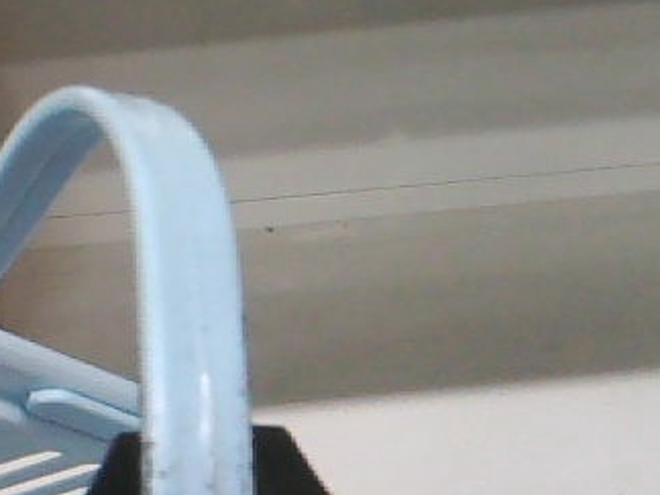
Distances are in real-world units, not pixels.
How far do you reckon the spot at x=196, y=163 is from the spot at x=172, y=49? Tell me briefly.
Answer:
Best guess: 51.4 cm.
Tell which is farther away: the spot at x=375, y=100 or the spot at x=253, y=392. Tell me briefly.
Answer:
I'd go with the spot at x=375, y=100.
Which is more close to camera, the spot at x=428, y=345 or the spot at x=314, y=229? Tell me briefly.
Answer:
Looks like the spot at x=428, y=345.
